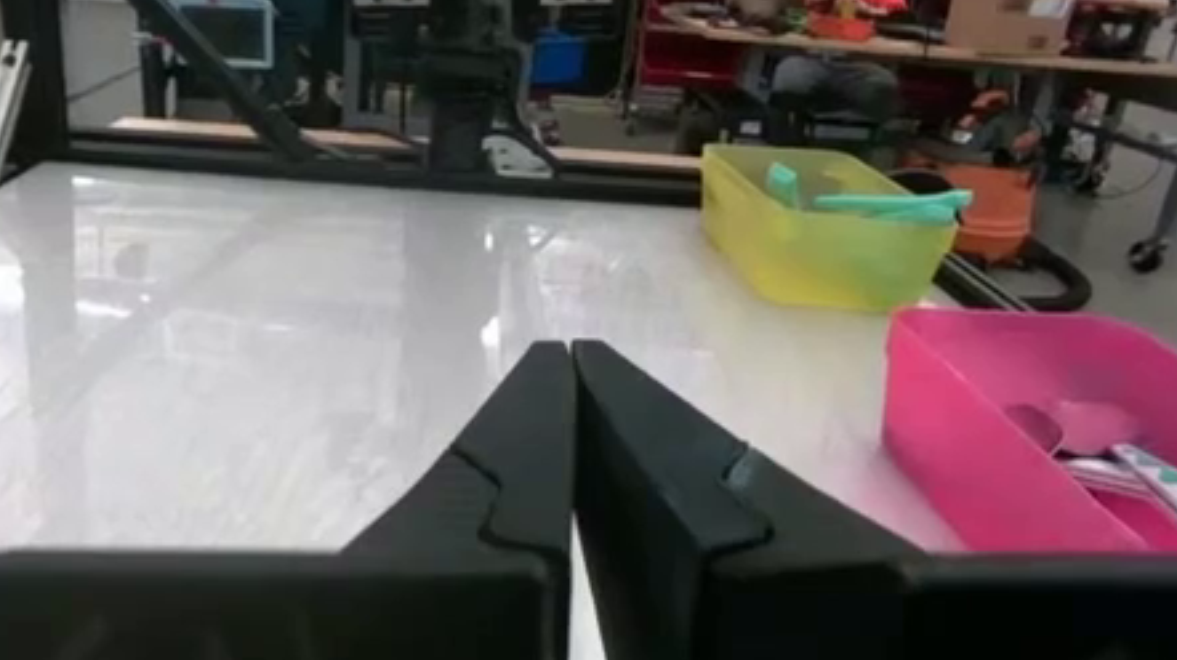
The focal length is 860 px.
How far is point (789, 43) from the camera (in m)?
3.042
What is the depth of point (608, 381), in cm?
9.1
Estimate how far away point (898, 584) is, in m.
0.037
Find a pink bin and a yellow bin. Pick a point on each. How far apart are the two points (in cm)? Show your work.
Pink bin: pixel (970, 448), depth ≈ 35.2 cm
Yellow bin: pixel (816, 259), depth ≈ 56.0 cm
Offset in the image plane ≈ 7.2 cm
Depth offset = 56.0 − 35.2 = 20.8 cm
Straight-line distance = √(offset in the image plane² + depth offset²) = √(7.2² + 20.8²) = 22.0 cm
